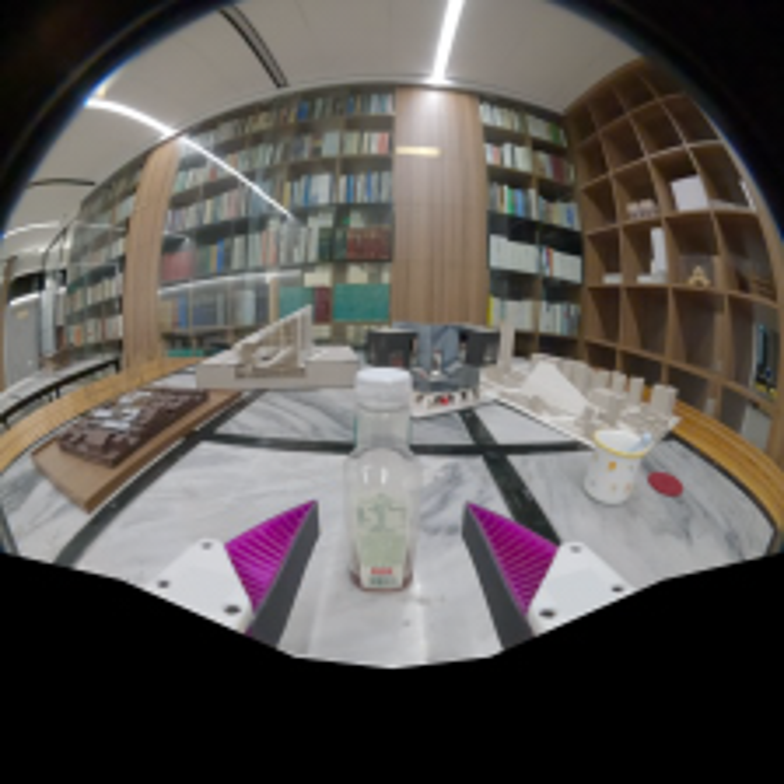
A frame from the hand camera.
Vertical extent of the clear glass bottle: 8.1 in
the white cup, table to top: 3.6 in
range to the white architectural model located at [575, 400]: 29.5 in
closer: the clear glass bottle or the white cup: the clear glass bottle
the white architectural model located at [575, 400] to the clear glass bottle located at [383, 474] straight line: 29.4 in
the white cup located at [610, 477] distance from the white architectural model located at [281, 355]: 35.3 in
